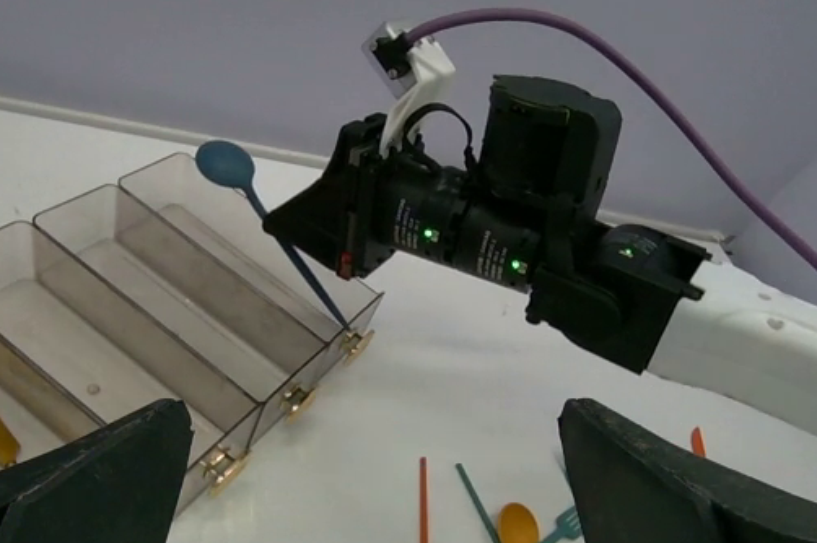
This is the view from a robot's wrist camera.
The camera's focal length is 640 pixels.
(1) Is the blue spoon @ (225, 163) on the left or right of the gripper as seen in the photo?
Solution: left
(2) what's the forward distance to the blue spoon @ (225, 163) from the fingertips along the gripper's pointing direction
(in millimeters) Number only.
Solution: 312
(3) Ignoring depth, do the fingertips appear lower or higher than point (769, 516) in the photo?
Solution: higher
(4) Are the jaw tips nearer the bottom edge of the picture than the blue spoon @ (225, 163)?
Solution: yes
